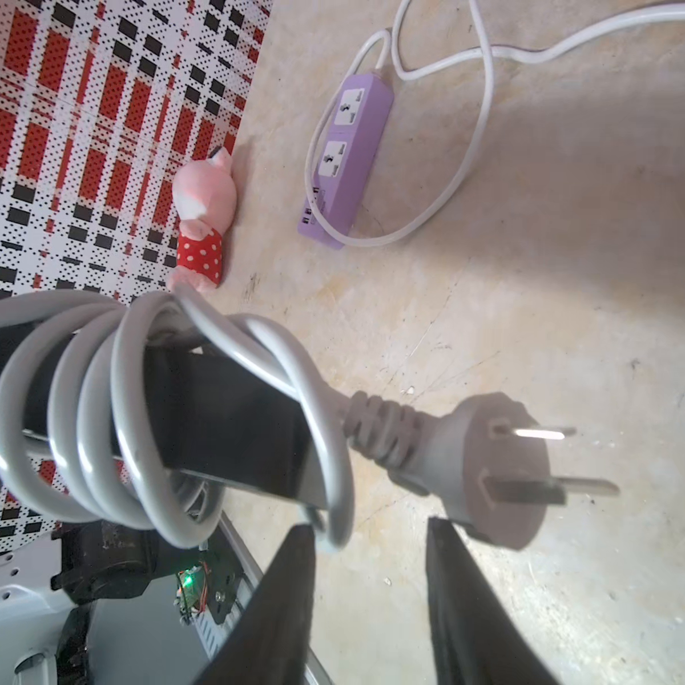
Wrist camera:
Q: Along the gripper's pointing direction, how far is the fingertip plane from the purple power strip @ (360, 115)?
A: about 0.365 m
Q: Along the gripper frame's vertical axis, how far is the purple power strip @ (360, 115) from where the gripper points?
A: up 0.101 m
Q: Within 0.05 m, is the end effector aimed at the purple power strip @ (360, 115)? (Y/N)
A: N
